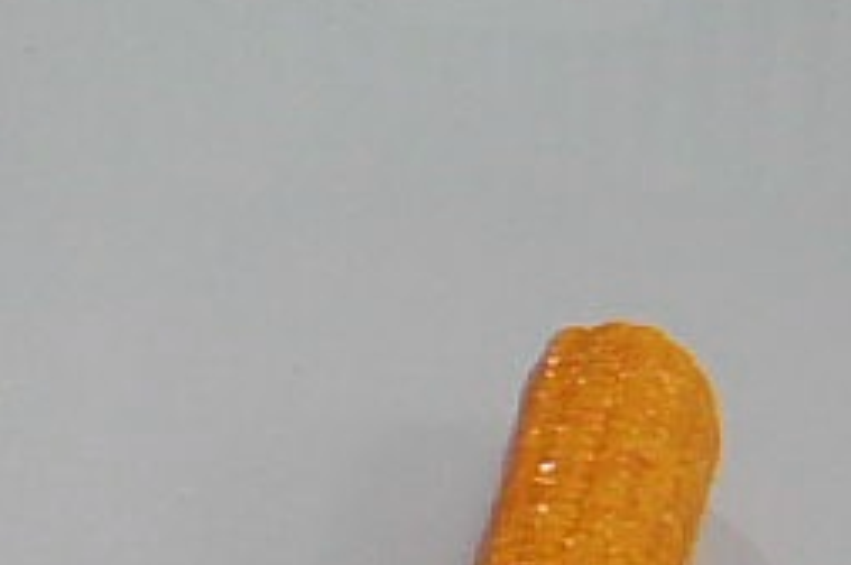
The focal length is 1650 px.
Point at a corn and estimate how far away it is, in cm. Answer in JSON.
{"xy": [607, 492], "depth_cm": 33.3}
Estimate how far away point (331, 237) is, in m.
0.52
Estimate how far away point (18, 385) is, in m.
0.45
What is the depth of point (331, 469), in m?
0.41
